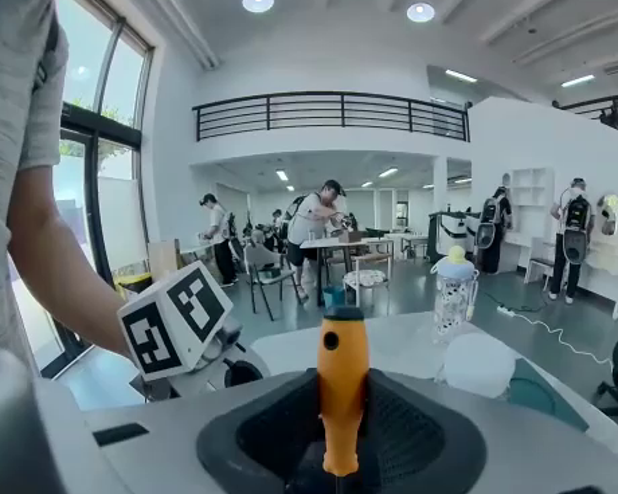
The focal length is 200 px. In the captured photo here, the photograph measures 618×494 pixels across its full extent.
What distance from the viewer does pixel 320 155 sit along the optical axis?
4025mm

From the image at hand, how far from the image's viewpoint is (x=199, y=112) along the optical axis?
11.823 ft

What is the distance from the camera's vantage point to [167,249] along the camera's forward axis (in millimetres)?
2594

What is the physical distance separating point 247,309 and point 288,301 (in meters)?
0.583

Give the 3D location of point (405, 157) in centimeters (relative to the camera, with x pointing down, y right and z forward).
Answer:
(-204.0, 204.3, 398.4)

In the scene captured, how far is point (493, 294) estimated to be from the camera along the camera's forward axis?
1942mm

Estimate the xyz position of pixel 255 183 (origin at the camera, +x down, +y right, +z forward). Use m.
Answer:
(-1.696, -1.424, 5.338)

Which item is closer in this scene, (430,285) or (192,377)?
(192,377)

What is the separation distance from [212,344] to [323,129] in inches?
170.00

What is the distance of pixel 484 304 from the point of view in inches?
69.93

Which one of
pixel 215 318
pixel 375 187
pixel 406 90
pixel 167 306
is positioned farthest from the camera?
pixel 375 187

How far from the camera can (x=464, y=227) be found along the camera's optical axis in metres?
3.091

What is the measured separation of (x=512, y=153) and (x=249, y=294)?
5.318m

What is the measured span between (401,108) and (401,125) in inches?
16.16

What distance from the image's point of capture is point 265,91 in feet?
11.725

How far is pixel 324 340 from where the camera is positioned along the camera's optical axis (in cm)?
9.6

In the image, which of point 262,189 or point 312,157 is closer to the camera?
point 312,157

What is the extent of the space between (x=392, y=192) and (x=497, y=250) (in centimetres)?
317.4

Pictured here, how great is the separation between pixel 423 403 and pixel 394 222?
5.672 m

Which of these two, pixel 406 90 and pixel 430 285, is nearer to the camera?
pixel 430 285

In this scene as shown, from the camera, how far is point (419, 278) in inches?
117.80

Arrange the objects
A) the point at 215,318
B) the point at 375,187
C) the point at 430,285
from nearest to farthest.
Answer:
1. the point at 215,318
2. the point at 430,285
3. the point at 375,187

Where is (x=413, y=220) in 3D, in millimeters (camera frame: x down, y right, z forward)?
(-767, 2773, 4955)
